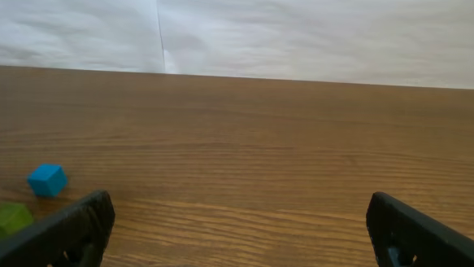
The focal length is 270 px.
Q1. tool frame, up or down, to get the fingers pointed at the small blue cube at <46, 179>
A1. down

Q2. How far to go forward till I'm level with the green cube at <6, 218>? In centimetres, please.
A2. 10.7

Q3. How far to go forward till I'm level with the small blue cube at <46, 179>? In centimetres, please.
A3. 16.3

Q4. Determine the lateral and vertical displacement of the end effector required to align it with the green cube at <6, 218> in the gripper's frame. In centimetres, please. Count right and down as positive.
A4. [-23.1, 13.2]

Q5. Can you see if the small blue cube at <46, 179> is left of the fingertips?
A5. yes

